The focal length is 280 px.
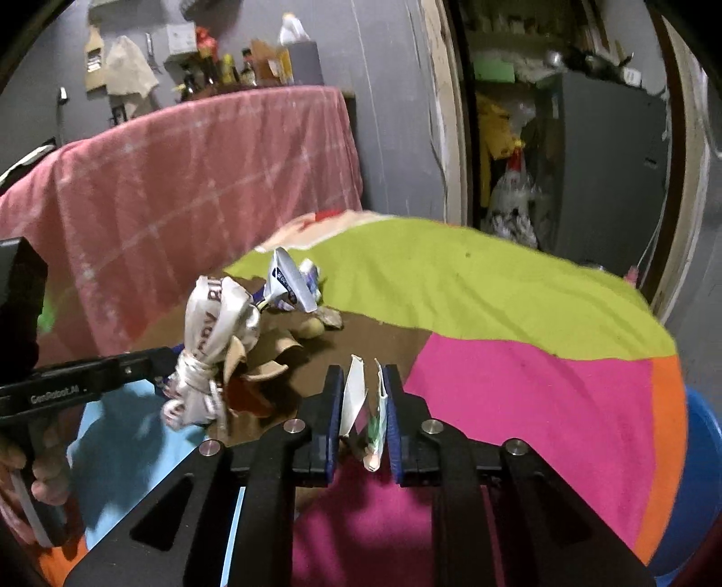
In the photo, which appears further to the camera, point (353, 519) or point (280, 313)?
point (280, 313)

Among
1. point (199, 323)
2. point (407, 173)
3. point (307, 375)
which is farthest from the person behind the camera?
point (407, 173)

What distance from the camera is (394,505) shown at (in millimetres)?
100

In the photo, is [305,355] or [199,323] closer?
[199,323]

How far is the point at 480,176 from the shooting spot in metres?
1.29

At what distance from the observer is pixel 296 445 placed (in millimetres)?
69

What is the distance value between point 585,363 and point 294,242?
12.99 inches

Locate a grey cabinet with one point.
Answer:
[605,167]

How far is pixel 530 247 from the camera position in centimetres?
116.3

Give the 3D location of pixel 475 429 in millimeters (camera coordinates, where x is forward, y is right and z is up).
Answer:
(123, 60, -66)

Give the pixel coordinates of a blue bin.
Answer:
[695, 488]

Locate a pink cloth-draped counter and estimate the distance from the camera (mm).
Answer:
[181,172], 268 mm

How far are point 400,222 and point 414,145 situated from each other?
0.38m

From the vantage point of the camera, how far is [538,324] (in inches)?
6.40

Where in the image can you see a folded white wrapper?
(357, 393)

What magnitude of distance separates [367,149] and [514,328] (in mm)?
624

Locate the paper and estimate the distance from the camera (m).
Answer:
(268, 371), 0.140 m

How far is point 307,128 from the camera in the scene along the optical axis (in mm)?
438

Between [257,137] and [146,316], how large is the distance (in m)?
0.30

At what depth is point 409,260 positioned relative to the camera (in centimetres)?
26.1

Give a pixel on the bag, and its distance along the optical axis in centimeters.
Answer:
(217, 334), 12.8 centimeters

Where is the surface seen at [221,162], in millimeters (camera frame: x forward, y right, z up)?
(315, -189, 191)

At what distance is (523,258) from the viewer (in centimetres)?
22.9
